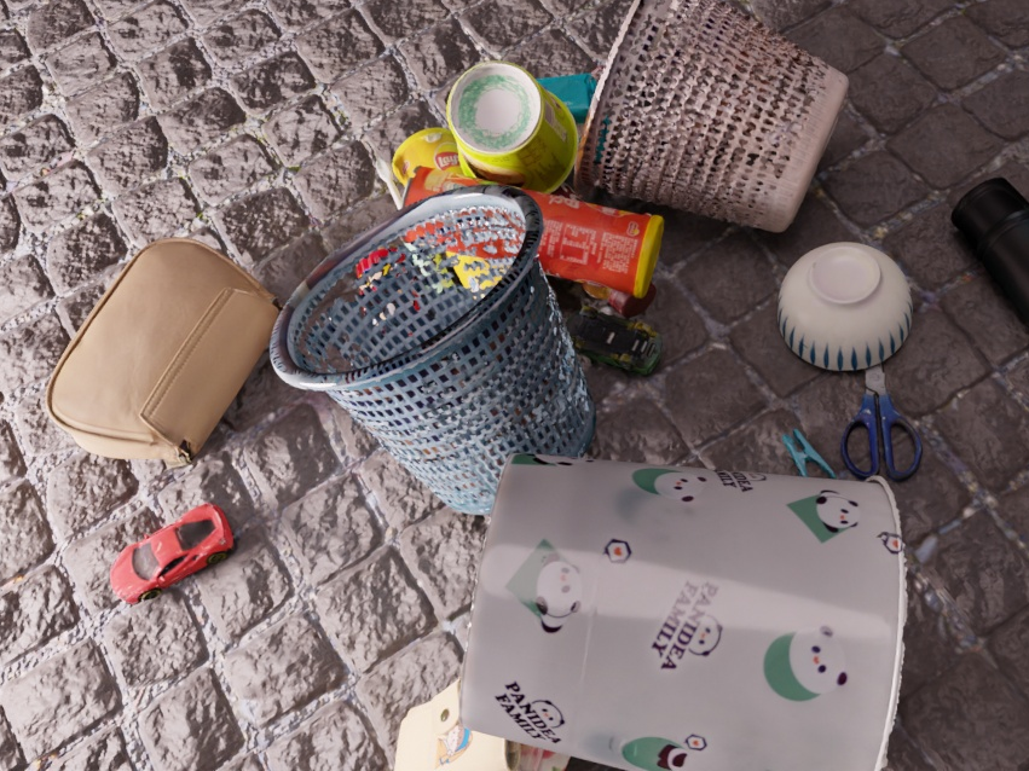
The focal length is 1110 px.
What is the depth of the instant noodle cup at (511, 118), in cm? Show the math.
Opposite edges: (448, 126), (577, 126)
Actual span across the line of sight ≈ 11.1 cm
Span in the image = 577 - 448 = 129 px
Distance = focal length × actual span / span in the image = 1110 × 11.1 / 129 = 95.5 cm
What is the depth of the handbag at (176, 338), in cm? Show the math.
Opposite edges: (228, 257), (96, 455)
Actual span across the line of sight ≈ 21.2 cm
Span in the image = √((228 - 96)² + (455 - 257)²) = 238 px
Distance = focal length × actual span / span in the image = 1110 × 21.2 / 238 = 98.9 cm
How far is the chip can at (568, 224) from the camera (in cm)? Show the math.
Opposite edges: (404, 204), (658, 257)
Actual span across the line of sight ≈ 22.0 cm
Span in the image = √((658 - 404)² + (257 - 204)²) = 259 px
Distance = focal length × actual span / span in the image = 1110 × 22.0 / 259 = 94.3 cm
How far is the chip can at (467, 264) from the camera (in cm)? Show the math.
Opposite edges: (402, 141), (496, 278)
Actual span across the line of sight ≈ 15.5 cm
Span in the image = √((496 - 402)² + (278 - 141)²) = 166 px
Distance = focal length × actual span / span in the image = 1110 × 15.5 / 166 = 103.6 cm
